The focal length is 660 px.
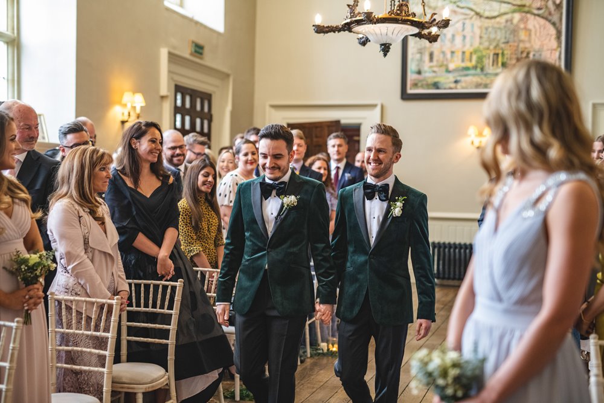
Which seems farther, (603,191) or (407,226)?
(407,226)

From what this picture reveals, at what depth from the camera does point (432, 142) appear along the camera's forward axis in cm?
1112

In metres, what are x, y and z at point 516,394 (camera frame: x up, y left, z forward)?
(-0.48, -0.53, 1.65)

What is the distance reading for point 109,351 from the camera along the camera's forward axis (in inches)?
118

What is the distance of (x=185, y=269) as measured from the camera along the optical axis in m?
4.06

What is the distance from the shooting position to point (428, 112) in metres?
11.2

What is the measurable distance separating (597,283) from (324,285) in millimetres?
1304

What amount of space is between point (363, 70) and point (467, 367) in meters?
10.2

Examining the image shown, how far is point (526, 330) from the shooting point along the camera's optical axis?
162 cm

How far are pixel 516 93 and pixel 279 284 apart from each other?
6.40 ft

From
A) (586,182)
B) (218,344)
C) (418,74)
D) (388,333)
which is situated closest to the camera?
(586,182)

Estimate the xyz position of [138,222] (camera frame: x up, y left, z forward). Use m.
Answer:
(-0.13, 0.98, 3.95)

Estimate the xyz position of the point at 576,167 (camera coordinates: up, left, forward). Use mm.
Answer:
(84, -666, 1600)

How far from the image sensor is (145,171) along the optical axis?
4078mm

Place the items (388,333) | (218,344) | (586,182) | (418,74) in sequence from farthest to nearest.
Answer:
1. (418,74)
2. (218,344)
3. (388,333)
4. (586,182)

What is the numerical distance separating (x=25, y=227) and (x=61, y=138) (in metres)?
2.04

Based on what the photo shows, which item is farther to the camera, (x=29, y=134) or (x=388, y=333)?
(x=29, y=134)

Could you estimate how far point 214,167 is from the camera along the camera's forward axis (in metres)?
4.99

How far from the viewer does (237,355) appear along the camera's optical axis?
342cm

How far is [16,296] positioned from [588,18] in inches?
404

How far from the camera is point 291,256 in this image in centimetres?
336

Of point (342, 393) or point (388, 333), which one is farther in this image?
point (342, 393)

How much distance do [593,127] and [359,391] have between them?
28.5 feet
